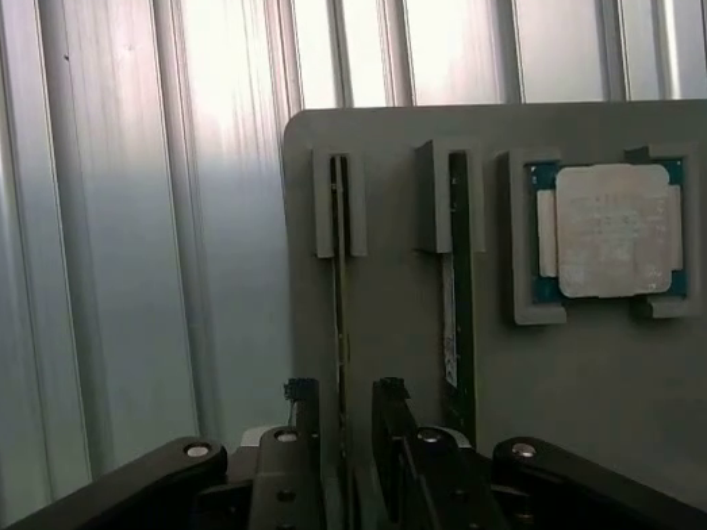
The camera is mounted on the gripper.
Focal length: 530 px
**Not the length, the width: how wide is the square silver processor at (617,229)?
1: 29 millimeters 2: 40 millimeters**
2

**What's the depth of the square silver processor at (617,229) in this frame?
1: 173 millimeters 2: 278 millimeters**
1

